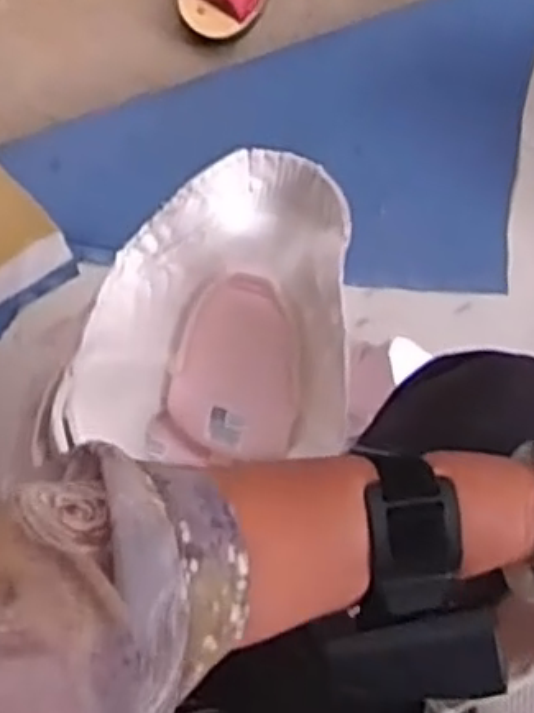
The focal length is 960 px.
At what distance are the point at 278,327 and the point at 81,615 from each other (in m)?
0.269

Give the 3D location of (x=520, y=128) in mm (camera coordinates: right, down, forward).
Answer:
(259, -233, 965)

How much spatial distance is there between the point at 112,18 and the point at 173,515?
827 mm

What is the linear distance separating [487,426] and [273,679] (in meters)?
0.317

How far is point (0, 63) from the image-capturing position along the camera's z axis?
1070mm

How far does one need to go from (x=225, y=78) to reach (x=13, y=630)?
2.615ft

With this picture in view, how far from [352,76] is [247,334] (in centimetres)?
48.9

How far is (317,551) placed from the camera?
14.81 inches

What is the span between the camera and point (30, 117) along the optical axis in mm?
1061

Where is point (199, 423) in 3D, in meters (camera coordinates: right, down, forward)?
(-0.041, 0.041, 0.598)

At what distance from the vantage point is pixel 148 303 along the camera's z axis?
56.8 centimetres

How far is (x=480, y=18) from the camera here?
0.933 metres

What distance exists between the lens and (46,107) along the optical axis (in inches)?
41.74

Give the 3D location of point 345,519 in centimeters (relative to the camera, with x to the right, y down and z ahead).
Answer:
(3.1, 6.4, 37.5)

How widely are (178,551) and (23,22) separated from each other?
874mm

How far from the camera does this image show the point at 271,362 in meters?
0.565

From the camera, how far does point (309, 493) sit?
37.5 cm

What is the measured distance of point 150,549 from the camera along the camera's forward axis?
12.97 inches
